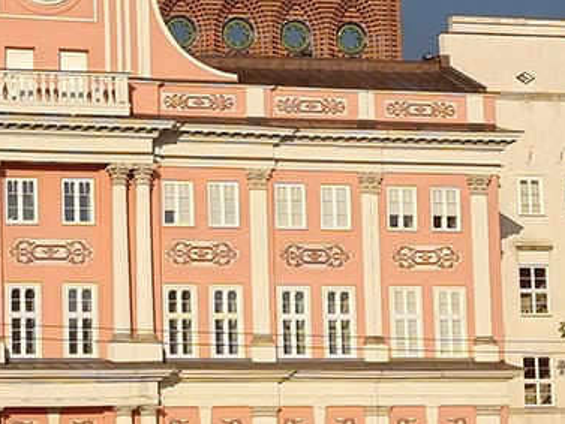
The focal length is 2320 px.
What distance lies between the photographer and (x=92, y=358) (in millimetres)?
67692

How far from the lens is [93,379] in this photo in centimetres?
6713

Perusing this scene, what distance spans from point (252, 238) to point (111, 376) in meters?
6.64

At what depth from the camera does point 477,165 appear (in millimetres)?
73914

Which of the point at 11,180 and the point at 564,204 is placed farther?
the point at 564,204

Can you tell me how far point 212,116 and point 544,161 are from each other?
1456cm

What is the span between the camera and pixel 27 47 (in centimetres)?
6909

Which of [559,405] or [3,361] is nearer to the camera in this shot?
[3,361]

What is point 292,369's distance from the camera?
230ft

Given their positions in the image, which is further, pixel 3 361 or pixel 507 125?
pixel 507 125

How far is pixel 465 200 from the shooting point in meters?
73.7

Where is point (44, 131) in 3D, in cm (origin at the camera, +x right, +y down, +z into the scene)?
(-696, -237, 6743)

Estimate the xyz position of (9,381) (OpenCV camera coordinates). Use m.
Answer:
(-7.82, 4.87, 66.14)

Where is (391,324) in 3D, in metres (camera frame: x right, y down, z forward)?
(3.38, 3.49, 72.25)

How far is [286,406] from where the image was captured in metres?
70.2

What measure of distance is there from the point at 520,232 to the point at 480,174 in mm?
5938

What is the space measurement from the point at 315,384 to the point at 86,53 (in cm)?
1222

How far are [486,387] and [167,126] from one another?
1301 centimetres

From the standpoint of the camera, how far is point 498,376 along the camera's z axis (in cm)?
7217

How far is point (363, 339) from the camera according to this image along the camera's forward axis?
71.7 metres

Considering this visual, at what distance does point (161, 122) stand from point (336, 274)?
7706 millimetres
